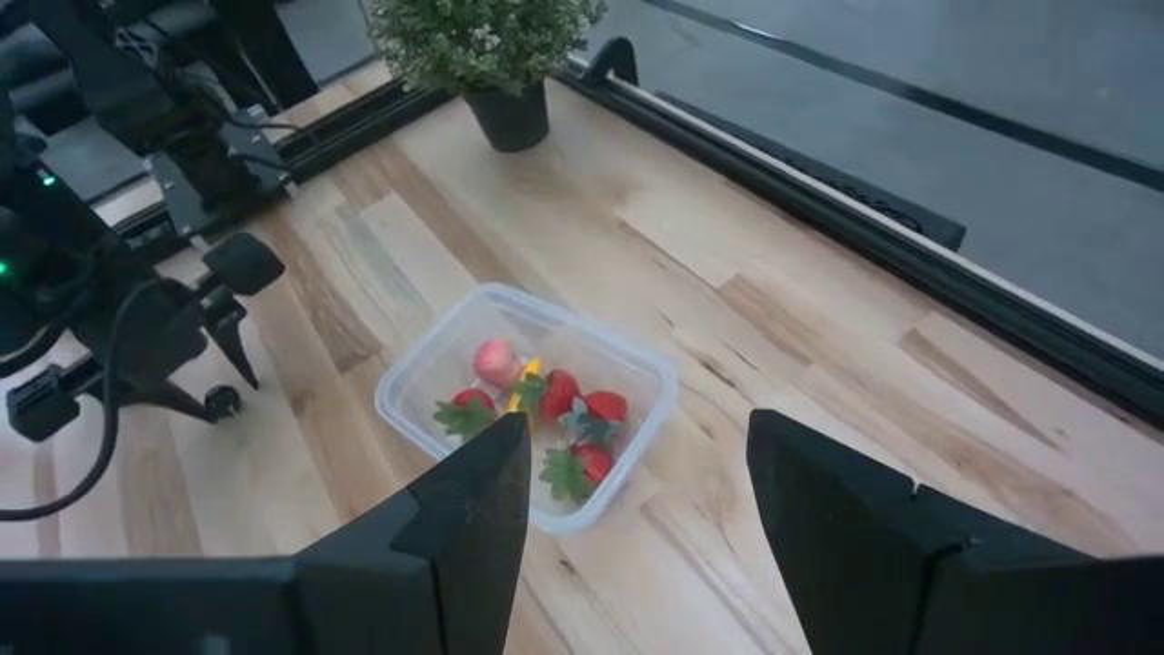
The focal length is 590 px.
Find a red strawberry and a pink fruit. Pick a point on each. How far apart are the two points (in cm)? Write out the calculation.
Red strawberry: pixel (564, 390), depth: about 38.1 cm
Pink fruit: pixel (495, 361), depth: about 40.7 cm
Difference in the image plane: about 5.1 cm
Depth difference = 40.7 - 38.1 = 2.6 cm
Straight-line distance = sqrt(difference in the image plane^2 + depth difference^2) = sqrt(5.1^2 + 2.6^2) = 5.7 cm
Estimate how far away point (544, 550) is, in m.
0.350
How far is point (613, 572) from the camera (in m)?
0.335
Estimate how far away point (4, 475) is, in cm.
46.8
